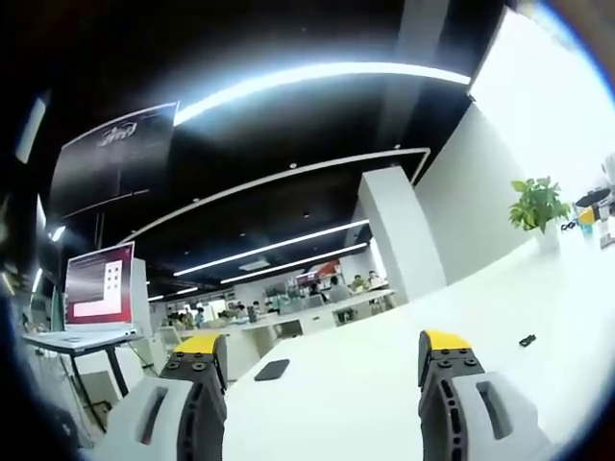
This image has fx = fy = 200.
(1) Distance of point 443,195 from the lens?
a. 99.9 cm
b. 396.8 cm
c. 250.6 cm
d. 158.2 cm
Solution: c. 250.6 cm
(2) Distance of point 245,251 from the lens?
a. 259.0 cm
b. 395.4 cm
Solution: b. 395.4 cm
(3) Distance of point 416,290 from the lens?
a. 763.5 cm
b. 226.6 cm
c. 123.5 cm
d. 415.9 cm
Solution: b. 226.6 cm
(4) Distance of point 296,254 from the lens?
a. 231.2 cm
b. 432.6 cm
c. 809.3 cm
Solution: b. 432.6 cm
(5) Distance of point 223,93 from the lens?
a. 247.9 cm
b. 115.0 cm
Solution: b. 115.0 cm
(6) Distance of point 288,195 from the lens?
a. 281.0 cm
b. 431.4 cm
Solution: a. 281.0 cm
